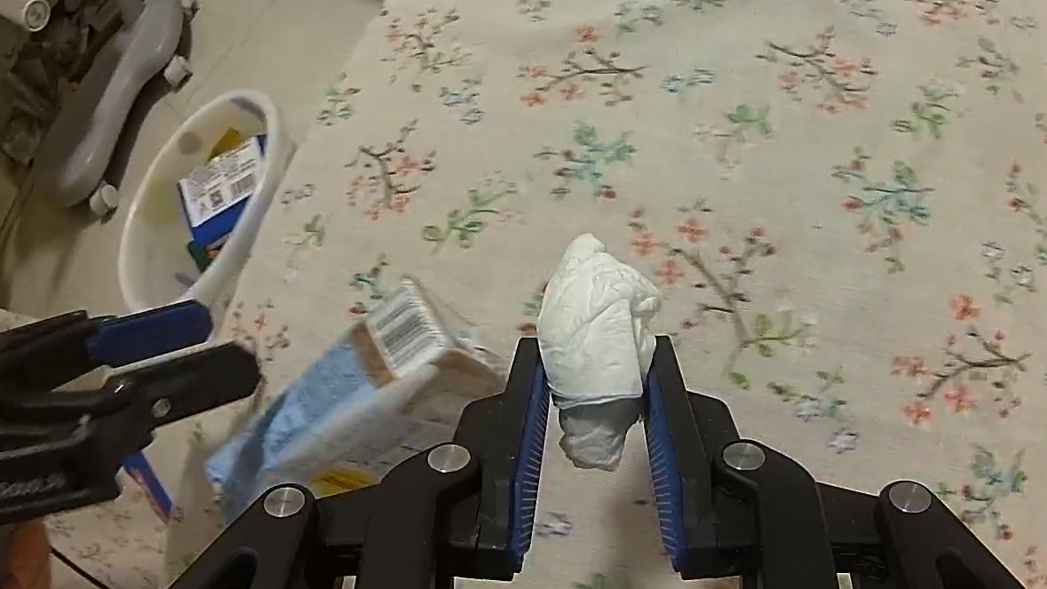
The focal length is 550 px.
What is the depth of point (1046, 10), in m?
0.229
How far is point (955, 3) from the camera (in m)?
0.236
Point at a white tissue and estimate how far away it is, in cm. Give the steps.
Position in the image: (599, 306)
Endpoints: (539, 340), (649, 365)
Size in the image = sqrt((649 - 539)**2 + (365 - 340)**2) = 113 px
Physical size ~ 2.3 cm
Depth = focal length * physical size / size in the image = 550 * 2.3 / 113 = 11.2 cm
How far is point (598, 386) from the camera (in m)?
0.102
